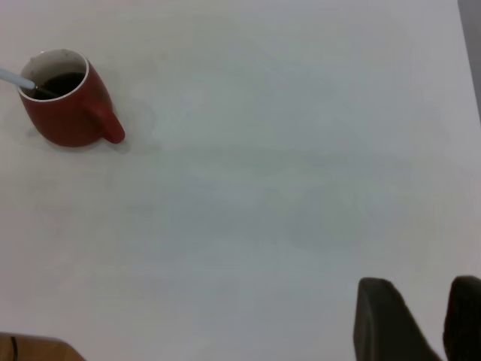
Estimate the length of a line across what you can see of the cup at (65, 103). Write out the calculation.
True size: about 9.1 cm
Edges: (31, 119), (104, 86)
Apparent size = sqrt((104 - 31)^2 + (119 - 86)^2) = 80 px
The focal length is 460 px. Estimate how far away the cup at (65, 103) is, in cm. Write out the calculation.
Depth = focal length * true size / apparent size = 460 * 9.1 / 80 = 52.3 cm
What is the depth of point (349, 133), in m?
0.584
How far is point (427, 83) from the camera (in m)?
0.622
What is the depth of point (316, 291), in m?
0.484
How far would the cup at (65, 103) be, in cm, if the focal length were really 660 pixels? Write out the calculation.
Depth = focal length * true size / apparent size = 660 * 9.1 / 80 = 75.1 cm
